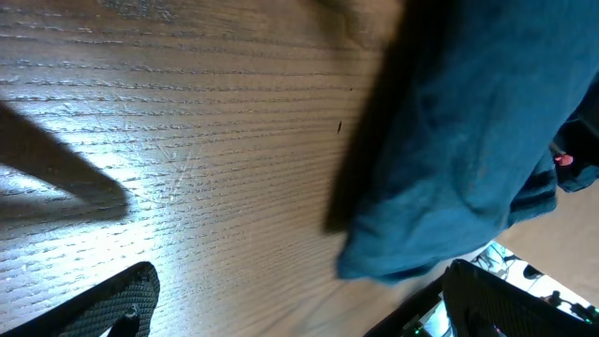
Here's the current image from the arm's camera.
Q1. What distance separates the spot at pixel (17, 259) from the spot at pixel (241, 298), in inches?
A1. Straight line: 4.3in.

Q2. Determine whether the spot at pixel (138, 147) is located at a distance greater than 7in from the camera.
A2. Nope.

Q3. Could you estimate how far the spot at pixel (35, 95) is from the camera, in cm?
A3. Roughly 7.0cm from the viewpoint.

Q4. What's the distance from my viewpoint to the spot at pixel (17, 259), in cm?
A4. The camera is 8.6cm from the spot at pixel (17, 259).

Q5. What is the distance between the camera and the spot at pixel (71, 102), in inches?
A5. Roughly 3.0in.

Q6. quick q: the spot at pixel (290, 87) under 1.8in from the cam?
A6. Nope.

